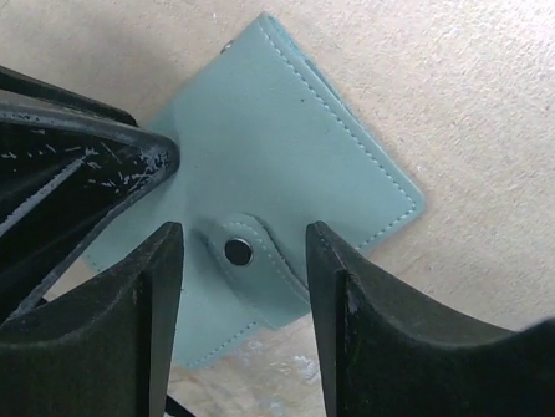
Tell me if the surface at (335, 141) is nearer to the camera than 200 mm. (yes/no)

Yes.

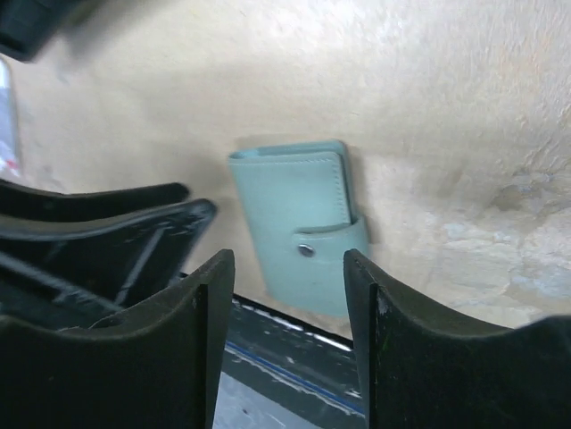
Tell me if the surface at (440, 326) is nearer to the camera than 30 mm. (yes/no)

No.

